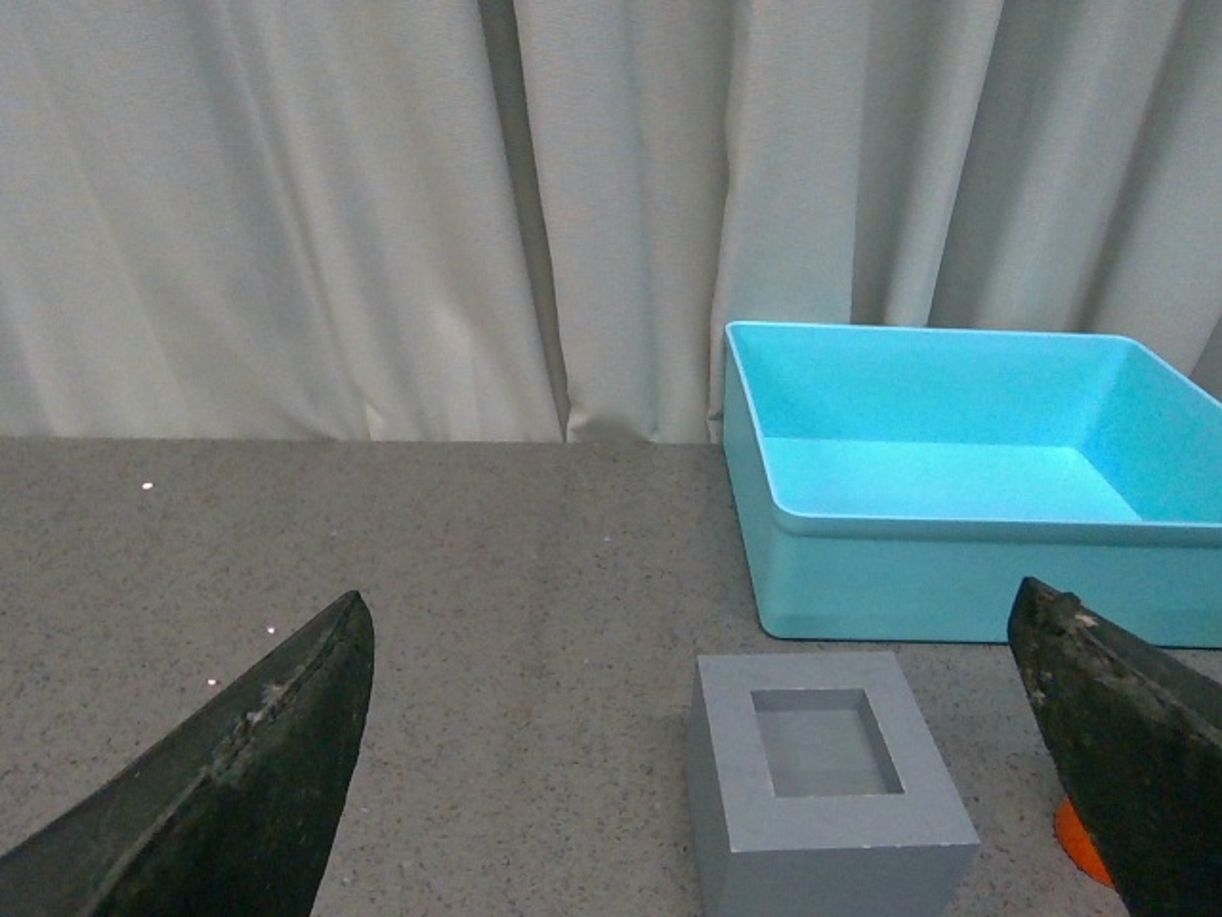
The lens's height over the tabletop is 33.5 cm.
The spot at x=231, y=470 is 0.0 cm above the tabletop.
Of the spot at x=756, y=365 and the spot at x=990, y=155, the spot at x=756, y=365 is lower.
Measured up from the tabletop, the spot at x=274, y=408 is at 3.0 cm.
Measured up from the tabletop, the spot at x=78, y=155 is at 21.8 cm.
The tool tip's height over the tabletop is 26.2 cm.
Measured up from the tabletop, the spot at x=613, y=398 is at 4.6 cm.
